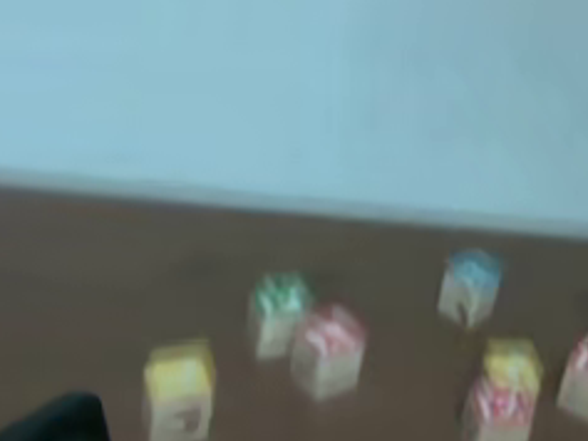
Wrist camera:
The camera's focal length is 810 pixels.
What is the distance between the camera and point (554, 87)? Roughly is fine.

The range from the camera to point (554, 87) is 0.62 m.

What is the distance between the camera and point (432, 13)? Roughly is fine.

The range from the camera to point (432, 13) is 0.60 m.

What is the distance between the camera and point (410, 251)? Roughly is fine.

The range from the camera to point (410, 251) is 0.64 m.

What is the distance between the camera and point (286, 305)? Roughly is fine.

The range from the camera to point (286, 305) is 0.51 m.

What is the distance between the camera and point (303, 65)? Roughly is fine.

The range from the camera to point (303, 65) is 0.62 m.

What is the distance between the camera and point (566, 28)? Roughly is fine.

The range from the camera to point (566, 28) is 0.60 m.

